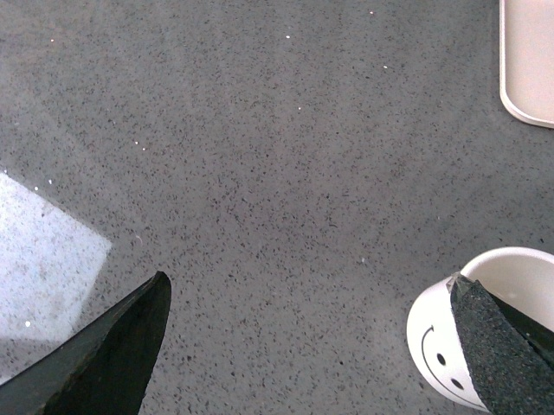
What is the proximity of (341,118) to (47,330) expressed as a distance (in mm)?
309

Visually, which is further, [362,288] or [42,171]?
[42,171]

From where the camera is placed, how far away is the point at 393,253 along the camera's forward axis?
0.281 meters

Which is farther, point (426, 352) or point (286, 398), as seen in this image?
point (286, 398)

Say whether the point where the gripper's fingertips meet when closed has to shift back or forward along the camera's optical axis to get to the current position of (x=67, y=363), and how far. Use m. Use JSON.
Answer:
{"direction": "back", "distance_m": 0.036}

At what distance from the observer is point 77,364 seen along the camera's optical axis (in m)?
0.065

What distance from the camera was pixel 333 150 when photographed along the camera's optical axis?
32.1 cm

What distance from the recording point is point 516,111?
0.327 m

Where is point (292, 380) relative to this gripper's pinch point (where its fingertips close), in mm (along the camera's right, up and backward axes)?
(2, -98, -142)

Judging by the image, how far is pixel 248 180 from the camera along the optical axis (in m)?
0.310

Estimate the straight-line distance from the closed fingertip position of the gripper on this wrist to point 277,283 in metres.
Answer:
0.174

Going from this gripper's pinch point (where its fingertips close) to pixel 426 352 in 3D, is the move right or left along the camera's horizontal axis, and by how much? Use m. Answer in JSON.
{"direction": "right", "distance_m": 0.086}

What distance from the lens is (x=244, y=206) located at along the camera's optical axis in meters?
0.299

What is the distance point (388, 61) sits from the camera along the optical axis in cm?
36.8

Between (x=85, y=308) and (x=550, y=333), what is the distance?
11.26 inches

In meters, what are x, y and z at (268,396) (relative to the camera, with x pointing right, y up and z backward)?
(-0.005, -0.128, -0.239)

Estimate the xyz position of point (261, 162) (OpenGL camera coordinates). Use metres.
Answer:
(-0.013, 0.046, -0.317)

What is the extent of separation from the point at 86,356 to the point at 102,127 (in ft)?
1.058

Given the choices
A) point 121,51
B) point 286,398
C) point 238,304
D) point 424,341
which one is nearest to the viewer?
point 424,341

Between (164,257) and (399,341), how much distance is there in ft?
0.634

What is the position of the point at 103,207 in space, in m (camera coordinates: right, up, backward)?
(-0.152, 0.005, -0.301)

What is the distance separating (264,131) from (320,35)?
148mm

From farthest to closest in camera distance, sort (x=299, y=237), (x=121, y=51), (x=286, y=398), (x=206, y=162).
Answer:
(x=121, y=51) → (x=206, y=162) → (x=299, y=237) → (x=286, y=398)

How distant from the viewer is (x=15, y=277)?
0.277 metres

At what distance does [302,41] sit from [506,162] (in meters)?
0.243

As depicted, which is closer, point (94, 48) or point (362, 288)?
point (362, 288)

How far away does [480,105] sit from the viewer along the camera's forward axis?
342mm
